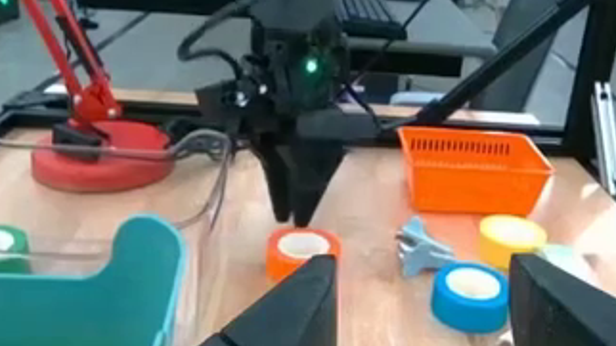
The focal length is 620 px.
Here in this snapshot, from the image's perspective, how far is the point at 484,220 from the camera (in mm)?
576

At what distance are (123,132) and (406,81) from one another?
0.583 m

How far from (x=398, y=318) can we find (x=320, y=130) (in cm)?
15.6

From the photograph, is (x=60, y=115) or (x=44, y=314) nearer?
(x=44, y=314)

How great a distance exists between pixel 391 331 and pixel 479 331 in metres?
0.067

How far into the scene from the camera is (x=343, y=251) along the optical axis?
0.565 metres

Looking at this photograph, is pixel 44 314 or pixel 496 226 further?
pixel 496 226

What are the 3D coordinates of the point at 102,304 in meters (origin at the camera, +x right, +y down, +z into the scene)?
(-0.116, 0.075, 0.363)

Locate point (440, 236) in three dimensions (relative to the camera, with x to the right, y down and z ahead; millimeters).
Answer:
(130, 61, 594)

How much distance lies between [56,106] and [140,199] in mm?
268

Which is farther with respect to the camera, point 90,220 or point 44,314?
point 90,220

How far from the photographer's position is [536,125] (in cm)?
84.0

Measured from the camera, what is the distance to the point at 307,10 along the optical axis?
437mm

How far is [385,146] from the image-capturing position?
792mm

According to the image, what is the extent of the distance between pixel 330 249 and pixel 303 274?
43.1 centimetres

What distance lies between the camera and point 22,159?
0.707 meters

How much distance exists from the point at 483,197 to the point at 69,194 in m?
0.418

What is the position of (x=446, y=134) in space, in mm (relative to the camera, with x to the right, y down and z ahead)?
(163, -45, 711)

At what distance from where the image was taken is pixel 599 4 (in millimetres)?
720

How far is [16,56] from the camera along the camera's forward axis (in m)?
4.099

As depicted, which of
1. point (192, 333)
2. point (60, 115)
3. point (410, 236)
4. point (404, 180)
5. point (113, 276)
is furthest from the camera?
point (60, 115)

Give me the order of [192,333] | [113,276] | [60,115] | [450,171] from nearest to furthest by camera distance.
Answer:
[113,276] < [192,333] < [450,171] < [60,115]

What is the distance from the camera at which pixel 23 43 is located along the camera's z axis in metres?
4.395
